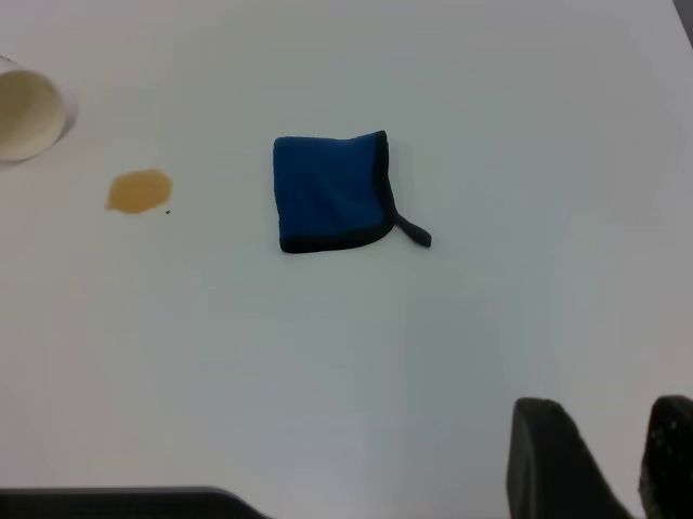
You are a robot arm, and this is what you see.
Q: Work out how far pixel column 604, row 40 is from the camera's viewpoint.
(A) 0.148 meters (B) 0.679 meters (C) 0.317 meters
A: (B) 0.679 meters
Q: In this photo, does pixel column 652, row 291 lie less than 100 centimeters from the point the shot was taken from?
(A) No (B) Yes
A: (B) Yes
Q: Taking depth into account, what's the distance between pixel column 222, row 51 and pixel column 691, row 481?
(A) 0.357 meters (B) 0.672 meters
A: (B) 0.672 meters
